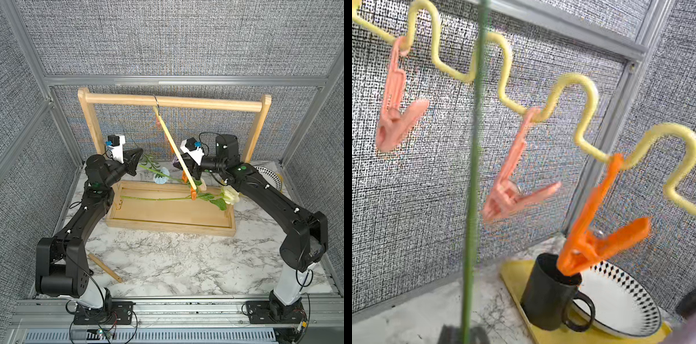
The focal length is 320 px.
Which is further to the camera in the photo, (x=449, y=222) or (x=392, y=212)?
(x=449, y=222)

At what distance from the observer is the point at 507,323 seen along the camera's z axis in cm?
56.7

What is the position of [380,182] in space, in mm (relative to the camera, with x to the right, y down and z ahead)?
(-208, 15, 440)

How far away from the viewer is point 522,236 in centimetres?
79.7

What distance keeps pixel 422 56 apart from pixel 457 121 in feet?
0.40

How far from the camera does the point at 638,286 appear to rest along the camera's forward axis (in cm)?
74.7

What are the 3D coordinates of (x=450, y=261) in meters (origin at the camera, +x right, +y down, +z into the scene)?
(-0.146, 0.166, 0.629)

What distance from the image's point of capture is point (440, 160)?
51.5cm

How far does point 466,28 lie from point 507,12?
0.199ft

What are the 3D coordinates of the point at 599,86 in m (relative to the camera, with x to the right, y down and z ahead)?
(0.163, -0.183, 0.783)

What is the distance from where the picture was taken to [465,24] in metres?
0.44

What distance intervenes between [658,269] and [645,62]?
1.489 feet

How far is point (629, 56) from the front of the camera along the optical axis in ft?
2.49

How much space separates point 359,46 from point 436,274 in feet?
1.37

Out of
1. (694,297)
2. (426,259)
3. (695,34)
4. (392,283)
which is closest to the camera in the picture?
(694,297)

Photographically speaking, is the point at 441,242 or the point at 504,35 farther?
the point at 441,242

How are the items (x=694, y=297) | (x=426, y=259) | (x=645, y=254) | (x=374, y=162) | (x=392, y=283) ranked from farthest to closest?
(x=645, y=254), (x=426, y=259), (x=392, y=283), (x=374, y=162), (x=694, y=297)

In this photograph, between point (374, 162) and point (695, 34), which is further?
point (695, 34)

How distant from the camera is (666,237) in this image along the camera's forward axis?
0.84 meters

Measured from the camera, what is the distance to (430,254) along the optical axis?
1.902 feet

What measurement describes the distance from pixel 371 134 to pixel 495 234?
378 millimetres

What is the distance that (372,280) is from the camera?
1.613 ft

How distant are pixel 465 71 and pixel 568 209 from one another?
555 millimetres
